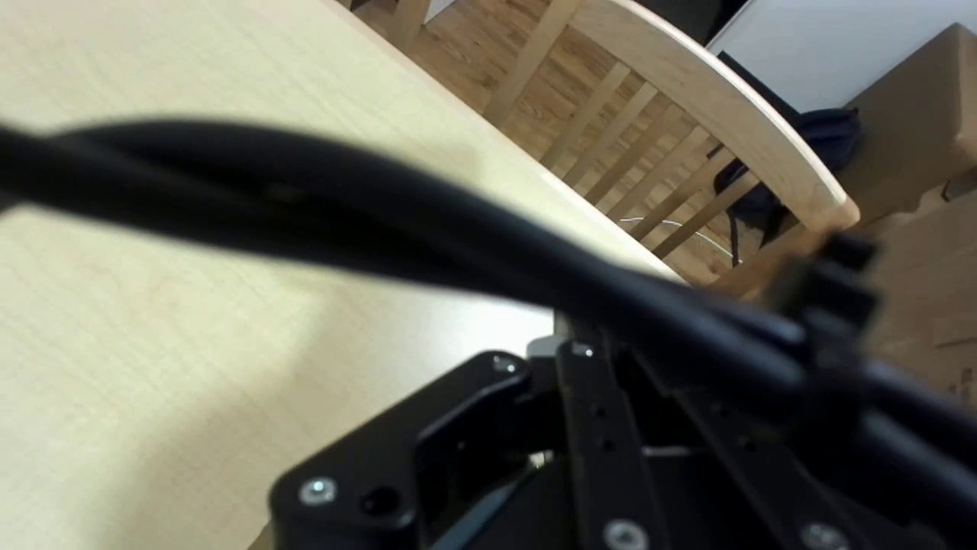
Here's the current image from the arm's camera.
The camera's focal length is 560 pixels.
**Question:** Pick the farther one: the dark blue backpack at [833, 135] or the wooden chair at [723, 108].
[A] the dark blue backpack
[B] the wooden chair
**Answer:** A

